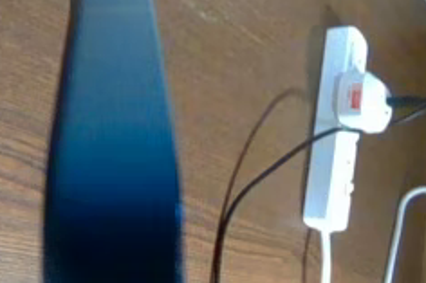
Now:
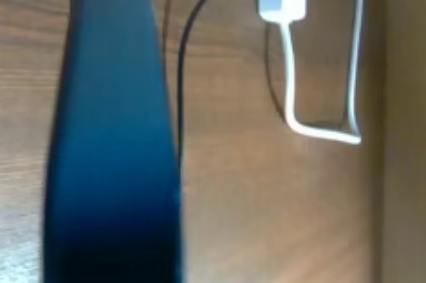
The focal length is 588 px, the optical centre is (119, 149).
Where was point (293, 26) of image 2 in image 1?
[333, 236]
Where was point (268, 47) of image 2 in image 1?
[307, 251]
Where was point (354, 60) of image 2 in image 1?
[389, 274]
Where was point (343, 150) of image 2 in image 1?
out of view
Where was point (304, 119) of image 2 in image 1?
out of view
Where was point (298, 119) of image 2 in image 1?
out of view
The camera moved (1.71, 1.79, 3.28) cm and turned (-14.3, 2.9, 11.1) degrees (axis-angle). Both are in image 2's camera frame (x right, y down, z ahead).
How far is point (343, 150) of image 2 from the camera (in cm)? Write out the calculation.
In image 1: out of view, so can't triangulate
Depth by eye ≈ 74.8 cm
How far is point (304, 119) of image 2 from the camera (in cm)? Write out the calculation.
In image 1: out of view, so can't triangulate
Depth by eye ≈ 64.1 cm
